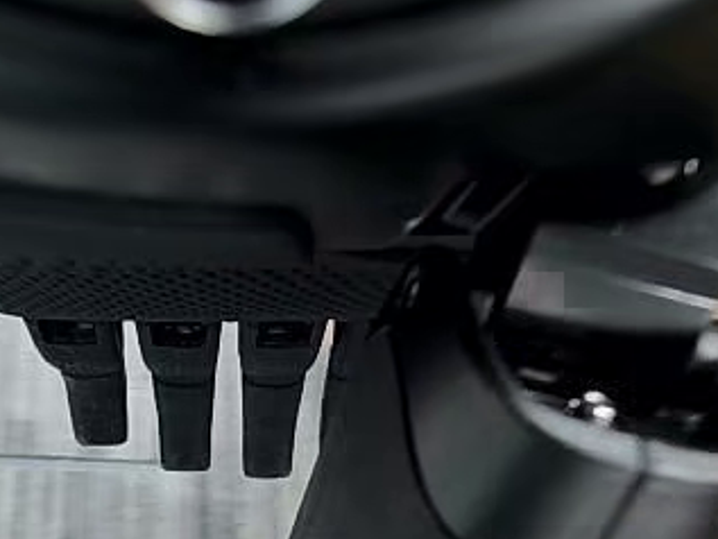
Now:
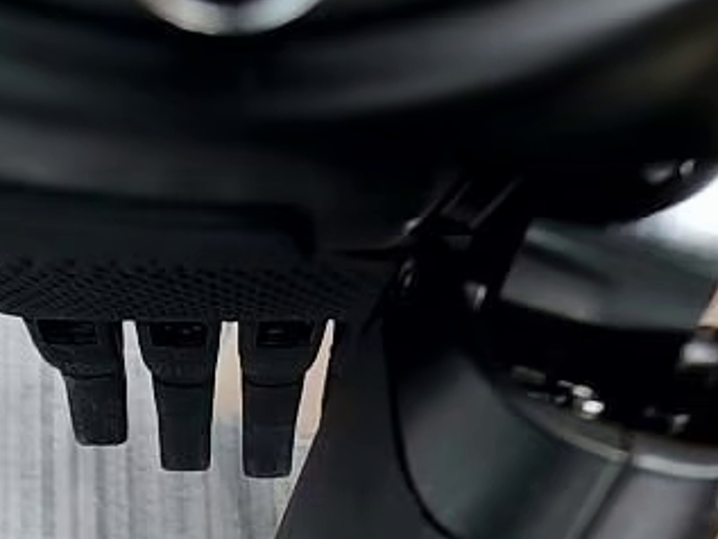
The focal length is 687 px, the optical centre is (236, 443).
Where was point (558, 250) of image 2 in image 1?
on the gripper
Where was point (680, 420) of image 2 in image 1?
on the gripper
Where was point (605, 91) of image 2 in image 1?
on the gripper
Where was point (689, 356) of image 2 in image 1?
on the gripper
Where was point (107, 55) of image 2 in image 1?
on the gripper
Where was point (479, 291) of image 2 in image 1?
on the gripper
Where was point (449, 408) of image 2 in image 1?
on the gripper
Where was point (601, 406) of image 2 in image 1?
on the gripper
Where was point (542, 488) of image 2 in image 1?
on the gripper
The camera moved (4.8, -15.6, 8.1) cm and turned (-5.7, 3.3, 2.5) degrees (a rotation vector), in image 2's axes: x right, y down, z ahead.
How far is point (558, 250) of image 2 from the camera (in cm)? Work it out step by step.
Same point in image 1: it moves with the camera, so can't triangulate
Estimated depth ≈ 5.4 cm
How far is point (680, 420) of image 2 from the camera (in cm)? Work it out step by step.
Same point in image 1: it moves with the camera, so can't triangulate
Estimated depth ≈ 5.3 cm
